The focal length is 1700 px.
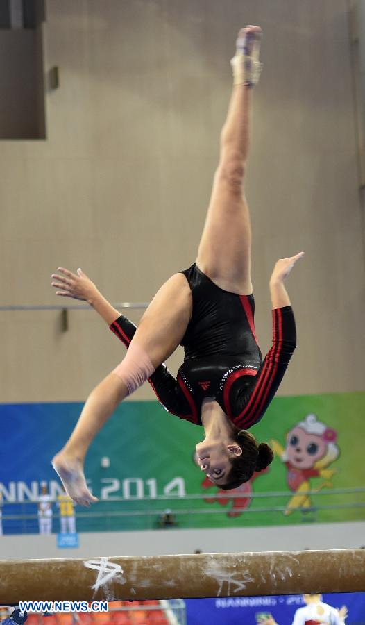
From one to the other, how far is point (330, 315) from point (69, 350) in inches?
142

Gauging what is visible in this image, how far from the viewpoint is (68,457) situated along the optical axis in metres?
6.59

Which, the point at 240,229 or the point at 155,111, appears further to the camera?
the point at 155,111

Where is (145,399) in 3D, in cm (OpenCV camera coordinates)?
(-47, 110, 2136)

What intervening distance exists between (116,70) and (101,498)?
5.88m

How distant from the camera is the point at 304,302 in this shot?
74.0ft

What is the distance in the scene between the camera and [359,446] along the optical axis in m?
22.2

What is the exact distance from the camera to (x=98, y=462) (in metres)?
20.7

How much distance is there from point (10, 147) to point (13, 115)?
1355mm

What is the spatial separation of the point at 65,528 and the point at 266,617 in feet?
14.0

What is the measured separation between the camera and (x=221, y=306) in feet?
25.5

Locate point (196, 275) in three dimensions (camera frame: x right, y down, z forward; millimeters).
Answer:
(63, -172, 7852)

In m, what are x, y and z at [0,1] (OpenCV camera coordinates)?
(-2.52, -4.31, 23.52)

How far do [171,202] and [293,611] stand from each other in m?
7.79

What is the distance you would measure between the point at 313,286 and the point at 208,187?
193 centimetres

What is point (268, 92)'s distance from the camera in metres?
23.1

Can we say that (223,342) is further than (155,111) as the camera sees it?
No

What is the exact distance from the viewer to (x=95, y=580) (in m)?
6.72

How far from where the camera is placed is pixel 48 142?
22.0 metres

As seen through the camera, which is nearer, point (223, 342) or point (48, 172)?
point (223, 342)

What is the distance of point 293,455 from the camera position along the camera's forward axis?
21328mm
